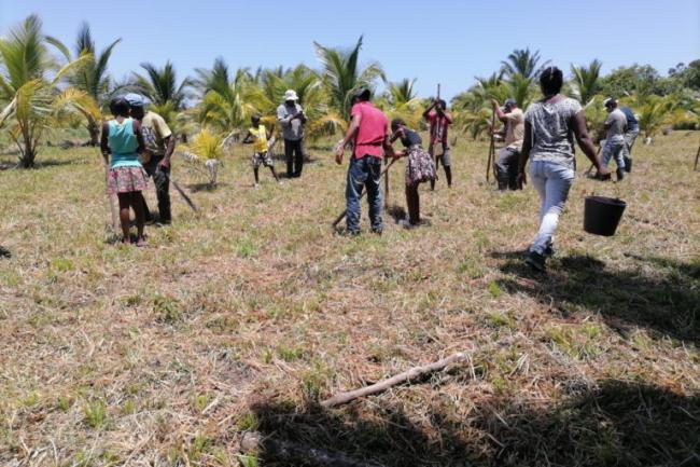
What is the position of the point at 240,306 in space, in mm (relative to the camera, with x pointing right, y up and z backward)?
(-850, -570, -3732)

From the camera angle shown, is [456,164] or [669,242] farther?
[456,164]

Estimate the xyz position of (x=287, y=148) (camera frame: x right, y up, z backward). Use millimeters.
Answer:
(-1313, 1773, -10000)

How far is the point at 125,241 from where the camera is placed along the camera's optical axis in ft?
17.4

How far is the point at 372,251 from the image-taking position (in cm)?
489

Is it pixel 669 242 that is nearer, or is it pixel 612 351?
pixel 612 351

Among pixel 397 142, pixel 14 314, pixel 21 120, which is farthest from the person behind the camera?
pixel 397 142

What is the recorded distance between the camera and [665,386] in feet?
8.38

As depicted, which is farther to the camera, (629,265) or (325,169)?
(325,169)

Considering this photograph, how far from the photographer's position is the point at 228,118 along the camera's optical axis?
570 inches

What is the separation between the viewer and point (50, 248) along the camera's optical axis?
5.21 metres

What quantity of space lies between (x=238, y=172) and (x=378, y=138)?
629cm

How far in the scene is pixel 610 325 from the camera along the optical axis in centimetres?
324

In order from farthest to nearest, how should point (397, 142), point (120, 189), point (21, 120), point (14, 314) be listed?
point (397, 142) → point (21, 120) → point (120, 189) → point (14, 314)

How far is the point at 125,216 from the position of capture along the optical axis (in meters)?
5.20

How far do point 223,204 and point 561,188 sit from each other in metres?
5.20

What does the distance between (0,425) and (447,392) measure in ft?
7.48

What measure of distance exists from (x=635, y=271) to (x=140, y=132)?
5044 mm

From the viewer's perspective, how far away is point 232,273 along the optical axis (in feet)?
14.8

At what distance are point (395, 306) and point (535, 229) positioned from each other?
282 centimetres

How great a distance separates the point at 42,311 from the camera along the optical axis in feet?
12.1

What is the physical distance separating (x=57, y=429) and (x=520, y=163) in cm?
415

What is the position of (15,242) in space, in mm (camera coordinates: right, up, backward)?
(-3792, -98, -5441)
